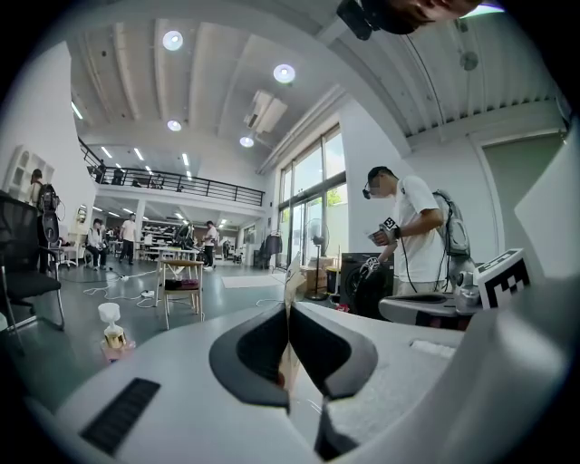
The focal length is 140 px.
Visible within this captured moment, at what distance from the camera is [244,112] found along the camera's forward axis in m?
3.94

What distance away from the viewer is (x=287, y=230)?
4.92 m

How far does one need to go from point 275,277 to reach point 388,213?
3153mm

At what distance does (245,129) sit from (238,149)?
3.857 feet

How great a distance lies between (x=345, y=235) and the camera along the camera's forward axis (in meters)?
2.92

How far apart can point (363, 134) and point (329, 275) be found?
2.87 metres

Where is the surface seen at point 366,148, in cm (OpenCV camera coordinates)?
(147.3, -162.6, 215.9)

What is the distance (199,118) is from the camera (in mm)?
3919

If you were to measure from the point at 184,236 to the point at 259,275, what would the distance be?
104.51 inches

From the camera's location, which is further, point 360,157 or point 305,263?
point 305,263

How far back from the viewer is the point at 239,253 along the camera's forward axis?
20.248 feet

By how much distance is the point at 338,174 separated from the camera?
300.4 cm

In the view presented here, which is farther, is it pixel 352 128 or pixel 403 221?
pixel 352 128

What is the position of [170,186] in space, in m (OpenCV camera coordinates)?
(-4.724, -1.904, 4.346)

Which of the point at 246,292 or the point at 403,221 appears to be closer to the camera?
the point at 403,221

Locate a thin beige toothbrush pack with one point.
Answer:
(291, 285)

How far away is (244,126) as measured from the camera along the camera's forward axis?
4.55 metres

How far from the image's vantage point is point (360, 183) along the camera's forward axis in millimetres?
2291
